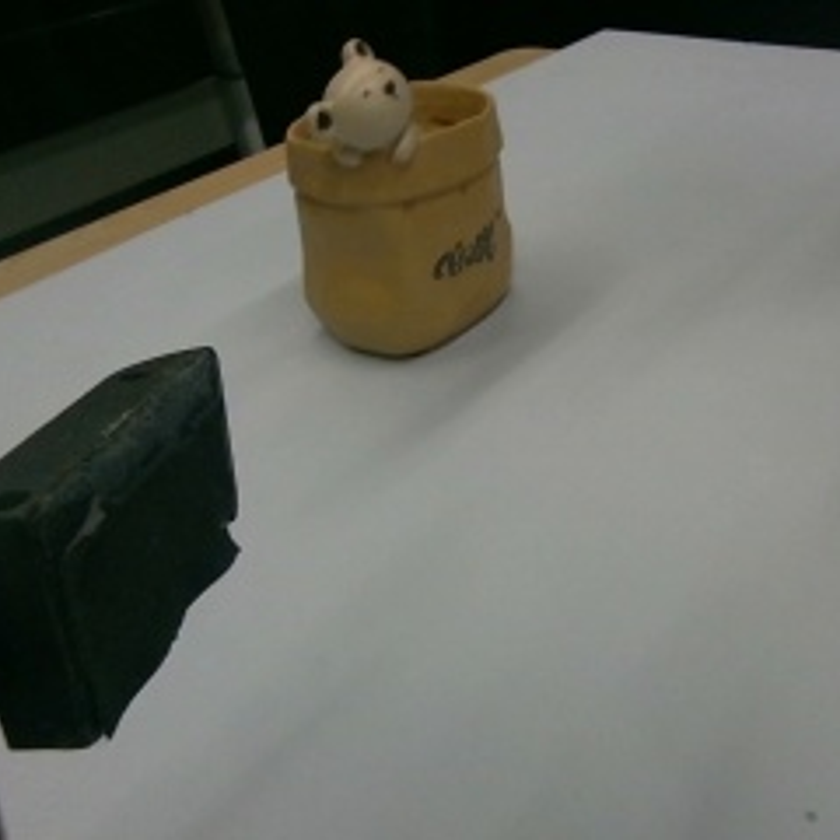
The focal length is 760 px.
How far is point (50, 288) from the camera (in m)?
0.366
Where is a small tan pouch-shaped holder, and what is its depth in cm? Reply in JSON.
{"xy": [404, 218], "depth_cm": 25.5}
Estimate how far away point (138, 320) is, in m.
0.333
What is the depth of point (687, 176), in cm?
39.0
